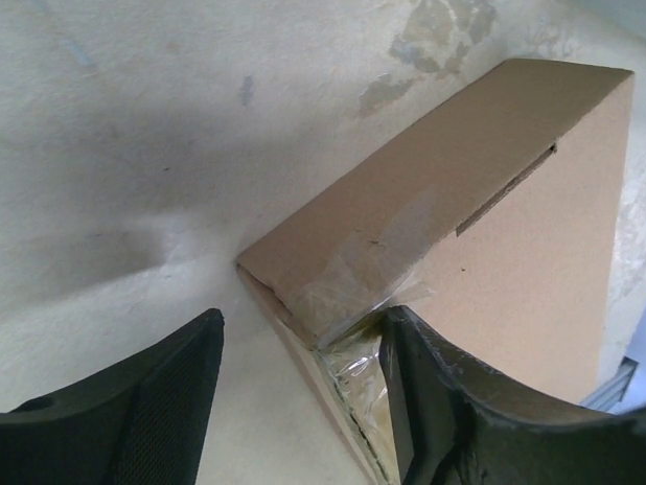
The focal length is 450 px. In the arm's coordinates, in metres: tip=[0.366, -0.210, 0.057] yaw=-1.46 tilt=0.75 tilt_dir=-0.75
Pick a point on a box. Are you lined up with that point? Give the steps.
Box: pixel (462, 228)
Where the gripper would land if lowered straight down: (307, 311)
Offset right in the image ~ 0.054 m
Offset up in the image ~ 0.023 m
Image right, in the arm's axes = (cos(yaw), sin(yaw)) = (cos(-1.46), sin(-1.46)) = (0.111, -0.994)
Image up, in the arm's axes = (-sin(yaw), cos(yaw)) = (0.994, 0.111)
Move = offset right * image right + offset up * image up = 0.054 * (0.111, -0.994) + 0.023 * (0.994, 0.111) = (0.029, -0.051) m
New position = tip + move = (0.366, -0.210) + (0.029, -0.051) = (0.395, -0.261) m
Length of the move = sqrt(0.029**2 + (-0.051)**2) = 0.059 m
Lined up (within 0.02 m)? 0.059 >= 0.02, so no
